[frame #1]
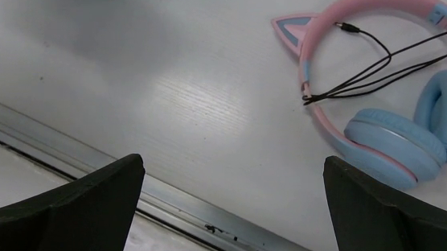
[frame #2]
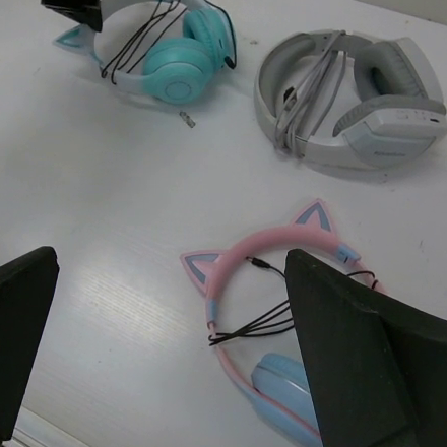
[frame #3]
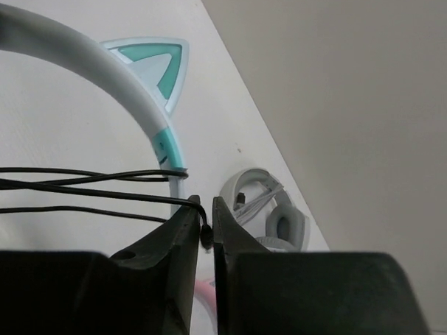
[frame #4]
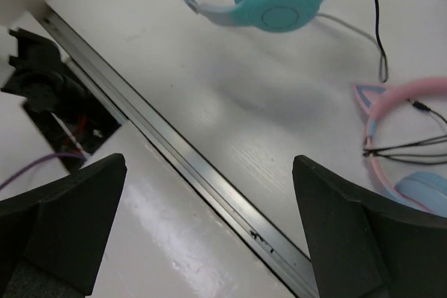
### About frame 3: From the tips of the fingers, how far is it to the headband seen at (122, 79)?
2.9 inches

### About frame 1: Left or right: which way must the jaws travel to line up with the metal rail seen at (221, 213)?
Left

